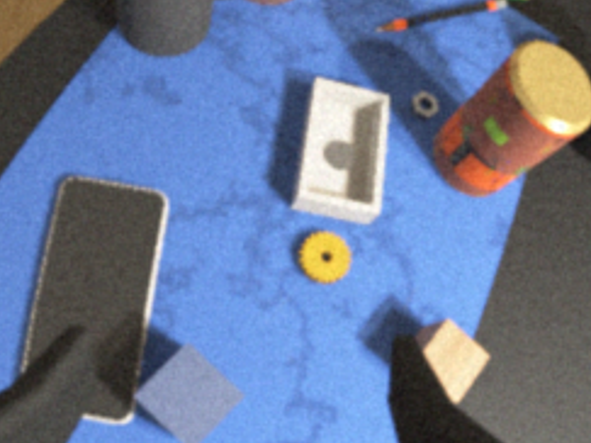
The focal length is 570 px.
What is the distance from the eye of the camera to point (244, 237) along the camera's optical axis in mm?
373

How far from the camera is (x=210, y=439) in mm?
330

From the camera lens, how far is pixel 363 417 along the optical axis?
353 mm

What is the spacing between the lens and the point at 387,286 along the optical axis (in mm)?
384

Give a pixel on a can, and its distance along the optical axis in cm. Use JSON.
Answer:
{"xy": [514, 120], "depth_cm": 32.1}

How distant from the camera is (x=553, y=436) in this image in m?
0.377

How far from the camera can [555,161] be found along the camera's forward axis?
0.451 metres

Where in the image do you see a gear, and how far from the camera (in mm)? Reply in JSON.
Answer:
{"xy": [334, 254], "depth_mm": 373}

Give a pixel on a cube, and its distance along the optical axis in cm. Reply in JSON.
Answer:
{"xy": [451, 356], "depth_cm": 33.8}

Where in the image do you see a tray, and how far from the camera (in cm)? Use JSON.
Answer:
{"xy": [353, 127], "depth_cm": 41.2}

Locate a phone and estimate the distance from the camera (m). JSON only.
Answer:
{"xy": [100, 283], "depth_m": 0.336}

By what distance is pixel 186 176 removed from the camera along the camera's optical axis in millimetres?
377

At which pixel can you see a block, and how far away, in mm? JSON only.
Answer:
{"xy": [188, 395], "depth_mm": 295}

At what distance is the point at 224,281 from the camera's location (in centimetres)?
36.2

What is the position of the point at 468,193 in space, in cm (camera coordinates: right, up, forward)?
(12.9, 2.0, 41.0)
